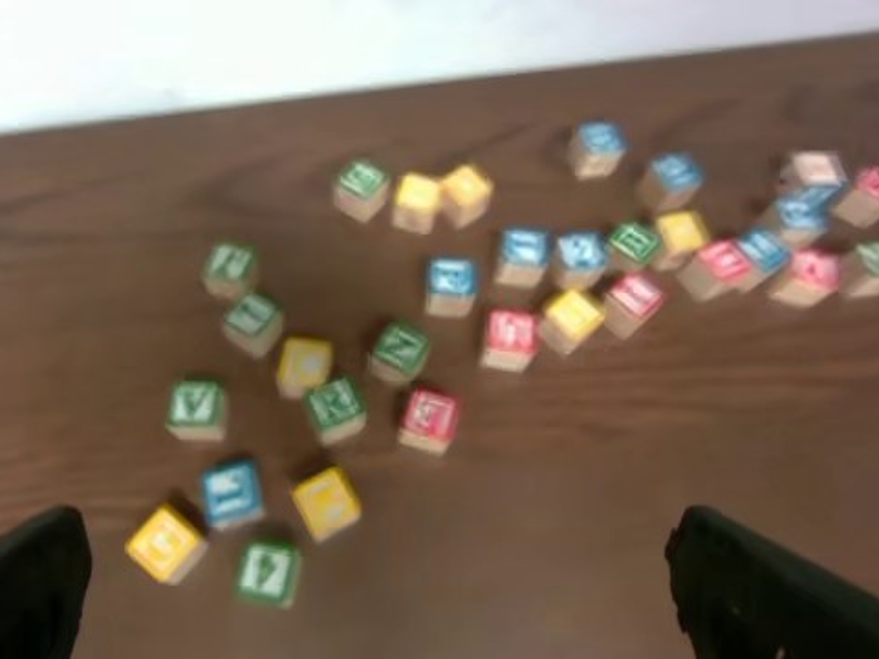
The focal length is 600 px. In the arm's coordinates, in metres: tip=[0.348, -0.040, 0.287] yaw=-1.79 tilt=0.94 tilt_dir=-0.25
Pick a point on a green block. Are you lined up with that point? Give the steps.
Green block: at (268, 570)
Where the gripper would land if it went straight down: (352, 613)
Offset right in the picture ≈ -0.049 m
Offset up in the picture ≈ 0.021 m
Picture right, in the arm's axes = (cos(yaw), sin(yaw)) = (cos(-1.79), sin(-1.79)) = (-0.217, -0.976)
Picture up, in the arm's axes = (-sin(yaw), cos(yaw)) = (0.976, -0.217)
Move = offset right × picture right + offset up × picture up = -0.049 × (-0.217, -0.976) + 0.021 × (0.976, -0.217) = (0.031, 0.043) m
Target = tip + move = (0.348, -0.040) + (0.031, 0.043) = (0.379, 0.003) m
Length of the move = √(0.031² + 0.043²) = 0.053 m
Lined up (within 0.02 m)? 0.053 ≥ 0.02, so no
